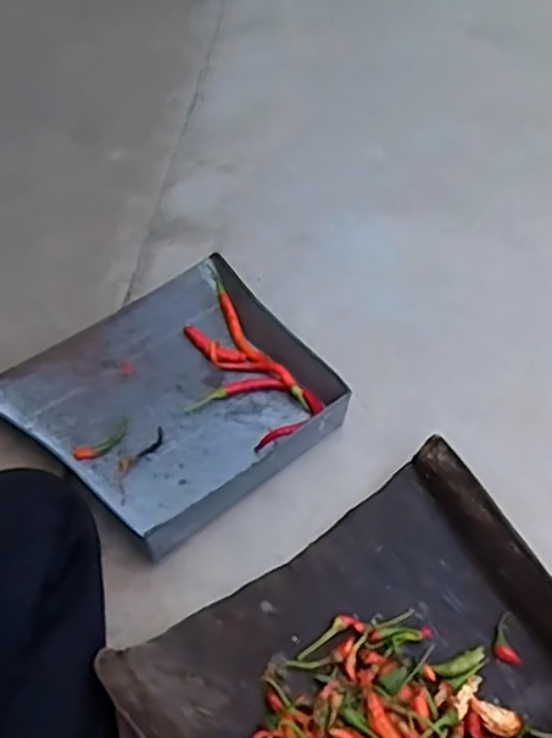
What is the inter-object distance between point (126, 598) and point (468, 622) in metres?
0.293

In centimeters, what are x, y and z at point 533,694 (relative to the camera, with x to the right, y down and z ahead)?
(20.3, 25.6, 58.0)

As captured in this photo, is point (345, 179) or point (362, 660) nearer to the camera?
point (362, 660)

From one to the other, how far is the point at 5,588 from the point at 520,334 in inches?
22.50

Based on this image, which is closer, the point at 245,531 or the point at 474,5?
the point at 245,531

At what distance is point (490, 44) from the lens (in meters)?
1.158

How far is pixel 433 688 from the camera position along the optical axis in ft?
1.898

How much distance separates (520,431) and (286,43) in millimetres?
691

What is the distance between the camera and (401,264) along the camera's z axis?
0.872 meters

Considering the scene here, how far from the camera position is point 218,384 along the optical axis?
29.91 inches

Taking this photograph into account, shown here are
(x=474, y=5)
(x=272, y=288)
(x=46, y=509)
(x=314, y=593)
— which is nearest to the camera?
(x=46, y=509)

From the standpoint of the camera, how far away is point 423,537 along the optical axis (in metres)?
0.651

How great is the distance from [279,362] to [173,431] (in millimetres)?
132

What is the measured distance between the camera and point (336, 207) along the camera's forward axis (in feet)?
3.076

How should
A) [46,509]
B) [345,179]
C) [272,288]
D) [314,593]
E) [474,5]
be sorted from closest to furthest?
[46,509], [314,593], [272,288], [345,179], [474,5]

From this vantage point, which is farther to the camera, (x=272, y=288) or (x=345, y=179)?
(x=345, y=179)

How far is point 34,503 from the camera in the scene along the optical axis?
1.844 ft

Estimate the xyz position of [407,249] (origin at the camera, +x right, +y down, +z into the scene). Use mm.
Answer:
(158, -143, 891)

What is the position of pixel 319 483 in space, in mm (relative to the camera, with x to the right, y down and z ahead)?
(41, 108, 693)

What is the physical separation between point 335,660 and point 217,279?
1.364 feet

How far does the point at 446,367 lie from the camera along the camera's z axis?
77.0 cm

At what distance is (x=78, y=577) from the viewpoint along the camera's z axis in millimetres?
534

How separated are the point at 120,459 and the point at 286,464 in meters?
0.160
